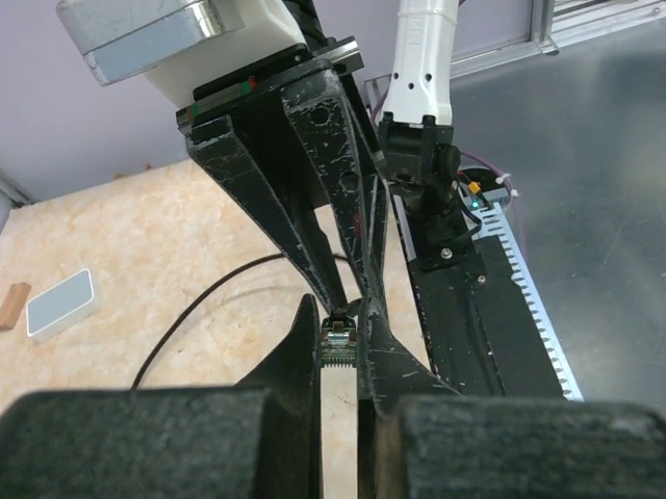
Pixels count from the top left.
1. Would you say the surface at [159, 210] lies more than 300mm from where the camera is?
Yes
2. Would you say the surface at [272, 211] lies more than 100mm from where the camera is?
Yes
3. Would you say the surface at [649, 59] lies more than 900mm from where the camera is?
No
